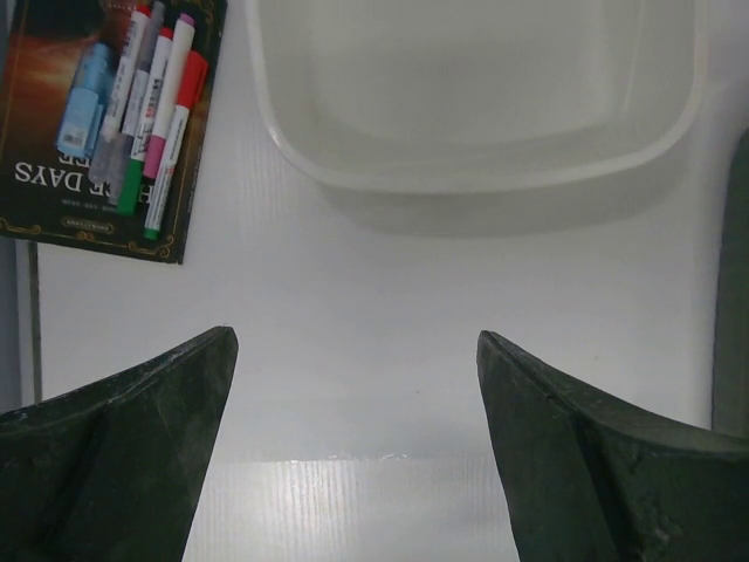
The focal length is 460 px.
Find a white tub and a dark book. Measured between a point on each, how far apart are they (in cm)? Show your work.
White tub: at (396, 96), depth ~ 35.2 cm
Dark book: at (50, 204), depth ~ 34.3 cm
Gap across the image ~ 27.5 cm
Depth gap = 35.2 - 34.3 = 0.9 cm
Total distance = sqrt(gap across the image**2 + depth gap**2) = sqrt(27.5**2 + 0.9**2) = 27.5 cm
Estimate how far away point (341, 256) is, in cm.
35.3
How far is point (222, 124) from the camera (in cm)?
35.4
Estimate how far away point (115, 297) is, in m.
0.355
